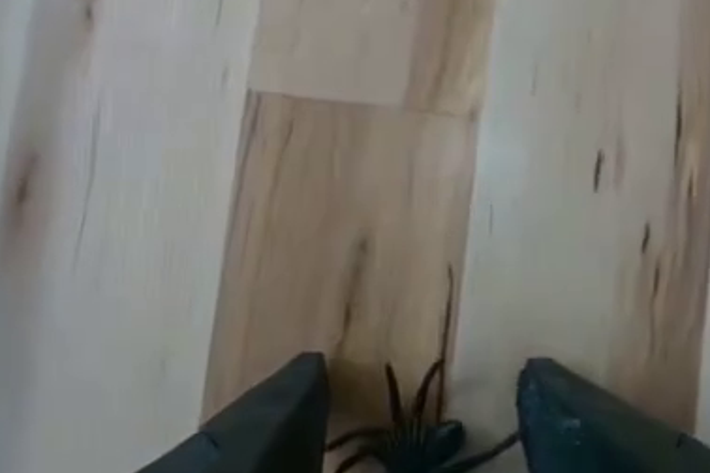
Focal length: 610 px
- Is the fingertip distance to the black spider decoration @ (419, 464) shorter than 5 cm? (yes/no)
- Yes
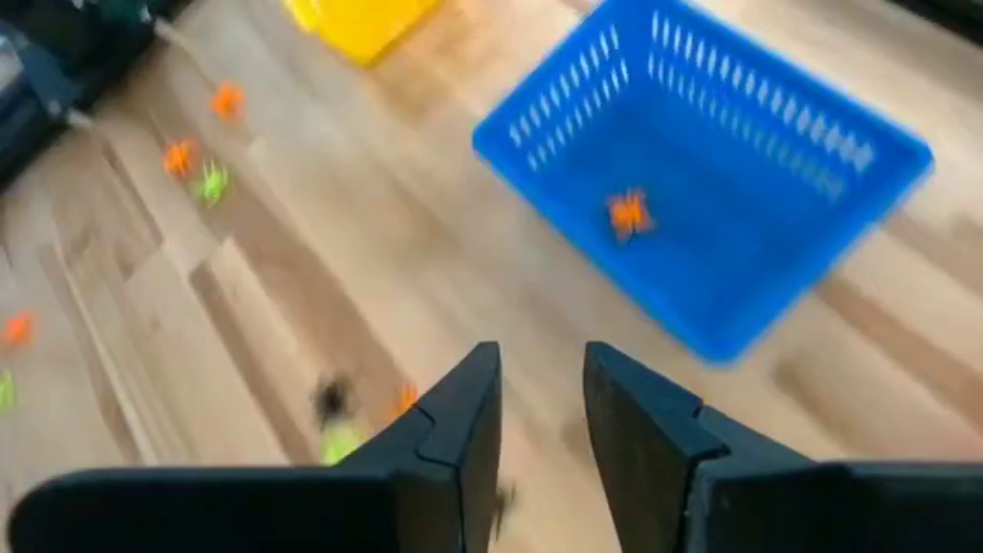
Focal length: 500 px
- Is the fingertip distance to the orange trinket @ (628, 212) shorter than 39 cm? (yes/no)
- Yes
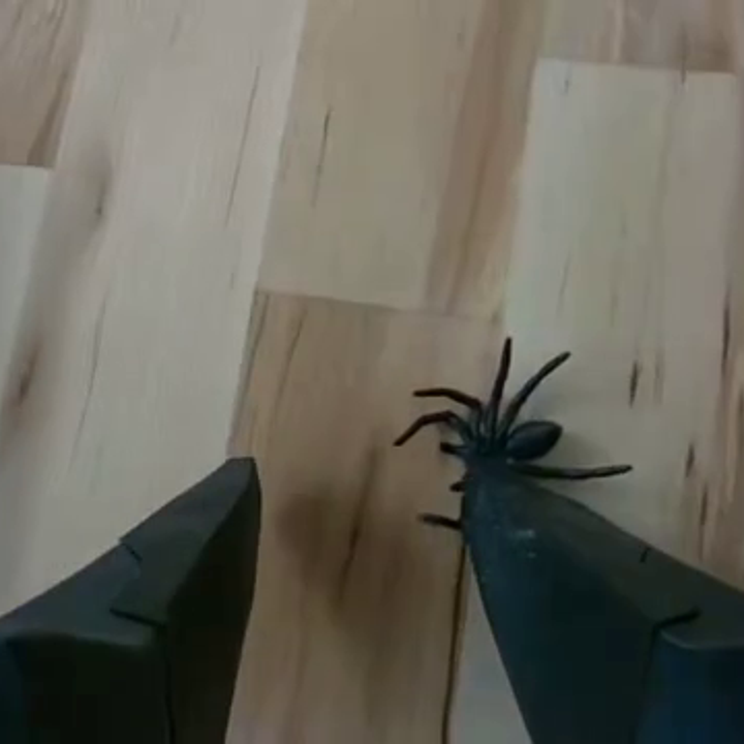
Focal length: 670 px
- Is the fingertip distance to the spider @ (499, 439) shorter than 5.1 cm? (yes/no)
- Yes
